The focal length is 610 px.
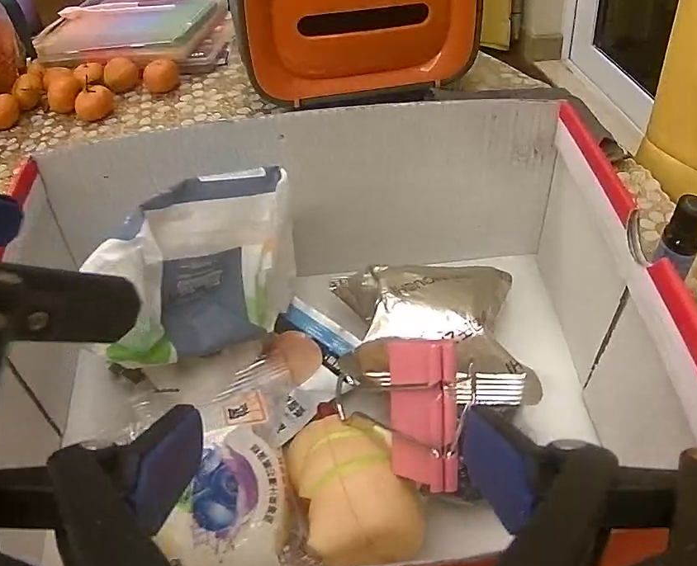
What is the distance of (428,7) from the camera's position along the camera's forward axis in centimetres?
44.3

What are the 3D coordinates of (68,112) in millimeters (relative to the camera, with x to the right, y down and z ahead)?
(-272, -166, 539)

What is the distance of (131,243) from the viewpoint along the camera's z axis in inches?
8.96

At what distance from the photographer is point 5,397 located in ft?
0.779

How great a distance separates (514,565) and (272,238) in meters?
0.225

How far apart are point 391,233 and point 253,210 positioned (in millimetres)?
102

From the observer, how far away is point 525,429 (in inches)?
11.37

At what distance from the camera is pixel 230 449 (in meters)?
0.230

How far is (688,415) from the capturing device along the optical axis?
190 mm

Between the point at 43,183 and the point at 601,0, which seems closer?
the point at 43,183

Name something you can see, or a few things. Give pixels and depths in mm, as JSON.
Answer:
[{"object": "small dark bottle", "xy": [683, 229], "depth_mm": 313}, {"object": "pink binder clip", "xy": [423, 411], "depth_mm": 211}, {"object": "silver packet", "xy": [430, 304], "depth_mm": 275}]

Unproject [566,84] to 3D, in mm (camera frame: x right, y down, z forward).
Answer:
(582, -525, 1503)

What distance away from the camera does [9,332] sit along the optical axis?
11.5 cm

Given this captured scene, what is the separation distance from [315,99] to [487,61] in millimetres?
200

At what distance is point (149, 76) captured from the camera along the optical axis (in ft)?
1.759

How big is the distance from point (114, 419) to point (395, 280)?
0.163 m

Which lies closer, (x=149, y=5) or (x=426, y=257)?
(x=426, y=257)

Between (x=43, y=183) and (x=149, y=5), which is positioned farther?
(x=149, y=5)
